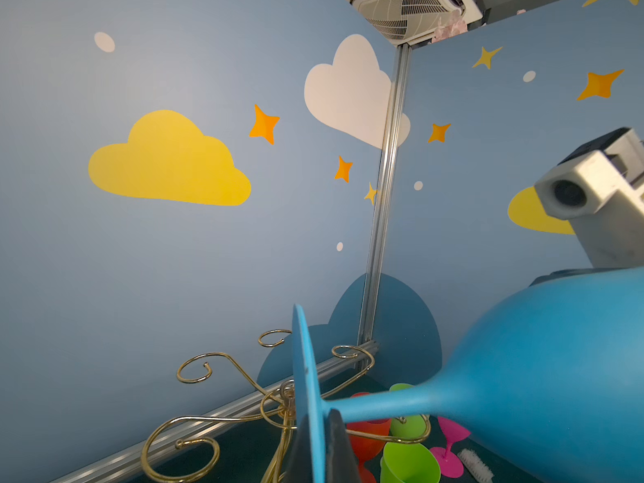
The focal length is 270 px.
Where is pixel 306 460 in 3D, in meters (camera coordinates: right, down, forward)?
(-0.004, 0.053, 0.067)

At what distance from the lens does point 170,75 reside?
42.1 cm

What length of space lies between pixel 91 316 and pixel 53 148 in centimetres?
21.8

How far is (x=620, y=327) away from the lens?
9.1 centimetres

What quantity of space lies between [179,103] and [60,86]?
0.441 ft

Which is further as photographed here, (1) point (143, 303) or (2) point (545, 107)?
(2) point (545, 107)

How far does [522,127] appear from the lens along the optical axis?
640mm

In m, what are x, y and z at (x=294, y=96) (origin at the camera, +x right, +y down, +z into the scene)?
(-0.056, -0.269, 0.574)

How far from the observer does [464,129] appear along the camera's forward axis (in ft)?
2.354

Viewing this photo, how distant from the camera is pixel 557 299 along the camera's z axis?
0.106m

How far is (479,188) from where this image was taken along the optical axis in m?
0.696

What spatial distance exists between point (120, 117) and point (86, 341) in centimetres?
30.9

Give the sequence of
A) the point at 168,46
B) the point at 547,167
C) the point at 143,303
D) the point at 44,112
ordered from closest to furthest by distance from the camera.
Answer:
the point at 44,112 < the point at 168,46 < the point at 143,303 < the point at 547,167

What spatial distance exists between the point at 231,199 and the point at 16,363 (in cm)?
36.5

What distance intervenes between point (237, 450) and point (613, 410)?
2.089ft

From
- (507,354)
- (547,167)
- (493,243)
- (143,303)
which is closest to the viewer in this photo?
(507,354)

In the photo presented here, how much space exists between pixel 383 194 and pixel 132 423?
2.541 ft

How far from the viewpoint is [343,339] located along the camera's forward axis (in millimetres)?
881

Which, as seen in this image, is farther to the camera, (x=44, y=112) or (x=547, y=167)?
(x=547, y=167)

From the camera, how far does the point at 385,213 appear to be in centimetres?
85.8

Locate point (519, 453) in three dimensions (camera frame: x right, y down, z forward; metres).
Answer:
(0.068, 0.069, 0.091)

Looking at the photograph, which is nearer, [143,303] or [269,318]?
[143,303]

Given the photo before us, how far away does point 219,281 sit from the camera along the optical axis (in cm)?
53.2
